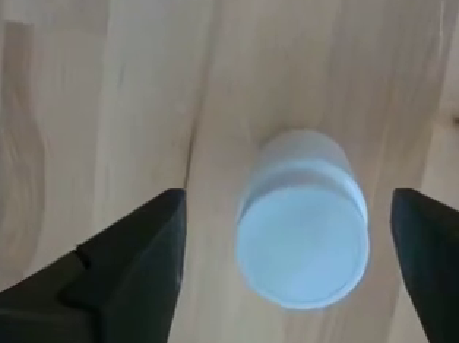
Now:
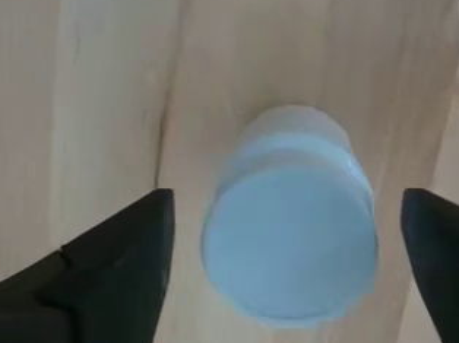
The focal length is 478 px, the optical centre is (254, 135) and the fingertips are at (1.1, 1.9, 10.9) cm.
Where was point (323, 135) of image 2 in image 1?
[326, 158]
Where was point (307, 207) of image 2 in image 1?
[316, 216]
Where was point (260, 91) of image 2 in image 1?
[273, 117]
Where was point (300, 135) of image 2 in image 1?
[309, 157]
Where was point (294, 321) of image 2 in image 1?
[306, 304]
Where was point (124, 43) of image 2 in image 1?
[160, 76]
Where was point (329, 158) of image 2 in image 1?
[332, 177]
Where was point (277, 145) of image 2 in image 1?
[291, 165]
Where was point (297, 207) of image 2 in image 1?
[308, 215]
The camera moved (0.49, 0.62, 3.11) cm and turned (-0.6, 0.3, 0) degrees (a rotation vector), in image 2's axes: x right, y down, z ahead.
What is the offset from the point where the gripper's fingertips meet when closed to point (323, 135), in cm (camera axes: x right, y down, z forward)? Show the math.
In image 1: (326, 158)
Lens distortion: small
Corrected for the turn = (326, 158) rotated by (0.6, -0.3, 0) degrees = (323, 153)
Shift in y = 153 − 135 = 18 px
Pixels from centre = 153 − 135 = 18 px
Depth = (focal length × move down − pixels from centre × move ahead) / shift = (478 × 0.62 − 18 × 3.11) / 18 = (296.36 − 55.98) / 18 = 240.38 / 18 = 13.4 cm
Right of the camera = (x − centre x) × depth / focal length = (323 − 254) × 13.4 / 478 = 1.9 cm
Down from the camera = (y − centre y) × depth / focal length = (135 − 135) × 13.4 / 478 = 0.0 cm
Offset = (right, down, depth) − fingertips = (1.9, 0.0, 13.4) − (1.1, 1.9, 10.9) = (0.8, -1.9, 2.5) cm
If I closed now, would that point be between the fingertips? no
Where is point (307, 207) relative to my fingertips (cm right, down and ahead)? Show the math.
In image 1: (316, 216)
Lens distortion: small
Corrected for the turn = (316, 216) rotated by (0.6, -0.3, 0) degrees = (313, 211)
Shift in x = 313 − 307 = 6 px, too small to triangulate
Estimated depth ≈ 11.1 cm
Right of the camera = (x − centre x) × depth / focal length = (307 − 254) × 11.1 / 478 = 1.2 cm
Down from the camera = (y − centre y) × depth / focal length = (207 − 135) × 11.1 / 478 = 1.7 cm
Offset = (right, down, depth) − fingertips = (1.2, 1.7, 11.1) − (1.1, 1.9, 10.9) = (0.1, -0.2, 0.2) cm
If I closed now, would that point be between the fingertips? yes
